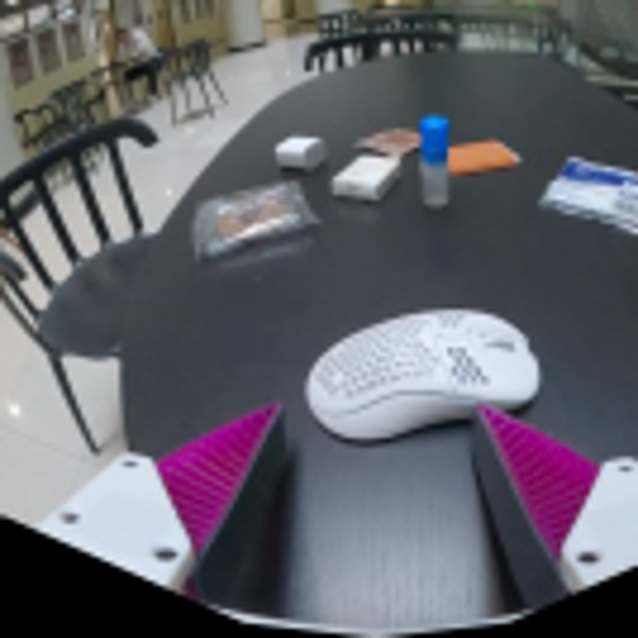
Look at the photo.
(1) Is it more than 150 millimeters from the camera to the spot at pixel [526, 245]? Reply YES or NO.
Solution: YES.
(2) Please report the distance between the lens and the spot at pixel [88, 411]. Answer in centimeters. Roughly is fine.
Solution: 129 centimeters.
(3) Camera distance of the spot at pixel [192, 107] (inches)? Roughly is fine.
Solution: 164 inches.
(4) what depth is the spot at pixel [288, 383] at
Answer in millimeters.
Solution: 244 millimeters.
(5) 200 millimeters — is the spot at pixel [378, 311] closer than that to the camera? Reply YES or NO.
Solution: NO.
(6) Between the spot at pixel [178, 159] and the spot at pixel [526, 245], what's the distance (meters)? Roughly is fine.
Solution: 3.10 meters.
